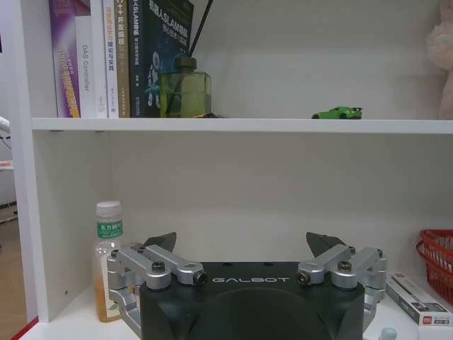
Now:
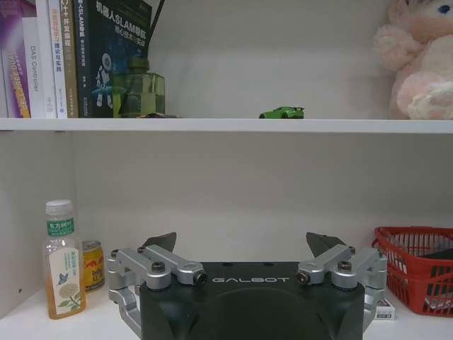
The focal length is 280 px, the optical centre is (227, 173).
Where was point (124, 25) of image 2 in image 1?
[170, 23]
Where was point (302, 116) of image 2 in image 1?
[360, 116]
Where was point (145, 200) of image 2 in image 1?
[182, 201]
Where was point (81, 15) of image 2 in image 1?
[135, 14]
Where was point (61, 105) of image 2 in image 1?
[112, 104]
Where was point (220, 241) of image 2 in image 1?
[258, 243]
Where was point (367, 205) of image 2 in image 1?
[410, 207]
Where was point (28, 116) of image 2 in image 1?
[78, 116]
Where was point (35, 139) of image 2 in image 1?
[79, 139]
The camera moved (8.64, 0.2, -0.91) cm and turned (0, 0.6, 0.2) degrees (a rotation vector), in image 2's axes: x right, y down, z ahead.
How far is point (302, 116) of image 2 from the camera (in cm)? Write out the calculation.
Same point in image 1: (360, 116)
Lens distortion: small
Without the rotation = (360, 116) rotated by (0, -0.6, -0.2) degrees = (356, 116)
Parallax in x = 356 - 302 = 54 px
Pixels from centre = 356 - 227 = 129 px
Depth = (focal length · move right - pixels from centre · move ahead) / parallax = (280 · 8.64 - 129 · (-0.91)) / 54 = (2419.2 - (-117.39)) / 54 = 2536.59 / 54 = 47.0 cm
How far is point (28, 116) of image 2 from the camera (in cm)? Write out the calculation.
Same point in image 1: (78, 116)
Lens distortion: small
Without the rotation = (78, 116) rotated by (0, -0.6, -0.2) degrees = (74, 116)
Parallax in x = 74 - 28 = 46 px
Pixels from centre = 74 - 227 = -153 px
Depth = (focal length · move right - pixels from centre · move ahead) / parallax = (280 · 8.64 - (-153) · (-0.91)) / 46 = (2419.2 - 139.23) / 46 = 2279.97 / 46 = 49.6 cm
